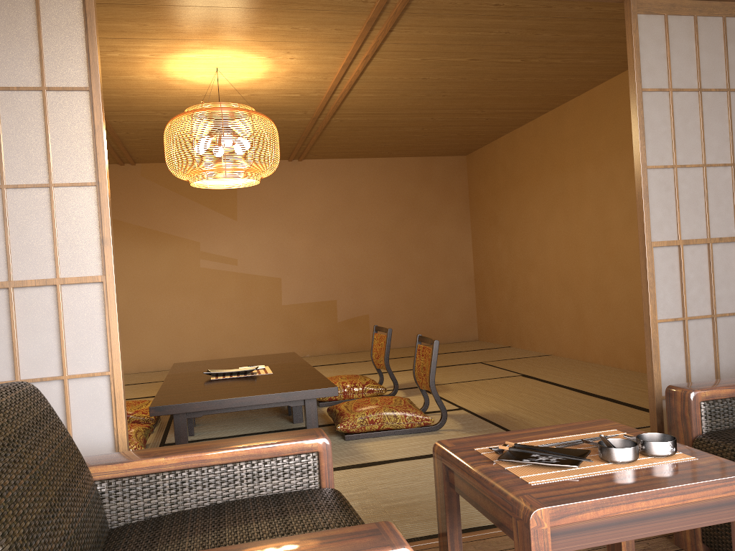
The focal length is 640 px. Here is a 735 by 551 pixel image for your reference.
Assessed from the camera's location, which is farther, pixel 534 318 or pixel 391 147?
pixel 391 147

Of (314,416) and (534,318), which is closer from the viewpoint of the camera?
(314,416)

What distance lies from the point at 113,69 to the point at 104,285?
3002 mm

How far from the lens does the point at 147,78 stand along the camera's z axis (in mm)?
4621

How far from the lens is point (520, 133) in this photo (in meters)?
7.05

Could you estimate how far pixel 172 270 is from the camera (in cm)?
771

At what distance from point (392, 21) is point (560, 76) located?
2.04 meters

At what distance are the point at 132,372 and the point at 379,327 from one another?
149 inches

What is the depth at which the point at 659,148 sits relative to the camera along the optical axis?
350cm

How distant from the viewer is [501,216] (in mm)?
7667

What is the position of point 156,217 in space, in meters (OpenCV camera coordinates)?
(-2.54, -0.85, 7.66)

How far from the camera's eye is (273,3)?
139 inches

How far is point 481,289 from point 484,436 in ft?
22.4

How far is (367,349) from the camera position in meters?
8.26

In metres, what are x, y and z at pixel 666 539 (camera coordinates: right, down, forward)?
(1.00, 0.84, 2.13)

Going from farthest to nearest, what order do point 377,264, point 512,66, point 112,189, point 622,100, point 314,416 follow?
point 377,264 → point 112,189 → point 622,100 → point 512,66 → point 314,416

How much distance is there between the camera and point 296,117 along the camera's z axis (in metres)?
5.99

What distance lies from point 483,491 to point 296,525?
0.42 m

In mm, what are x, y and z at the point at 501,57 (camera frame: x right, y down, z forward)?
(988, -1701, 4695)

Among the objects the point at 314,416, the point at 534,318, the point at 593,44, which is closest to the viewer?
the point at 314,416

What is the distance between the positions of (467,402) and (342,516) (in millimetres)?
3241

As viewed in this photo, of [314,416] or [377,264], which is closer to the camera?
[314,416]

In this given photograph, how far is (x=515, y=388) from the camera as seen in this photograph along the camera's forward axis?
500 centimetres
